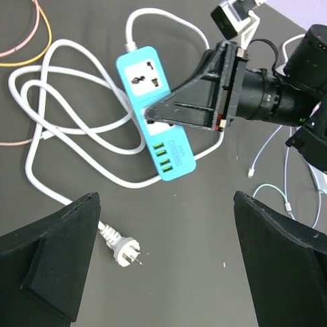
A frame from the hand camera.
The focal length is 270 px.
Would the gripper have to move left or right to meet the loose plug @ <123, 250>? Left.
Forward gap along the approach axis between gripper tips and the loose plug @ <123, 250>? 4.1 centimeters.
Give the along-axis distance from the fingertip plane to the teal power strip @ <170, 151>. 14.2 centimeters.
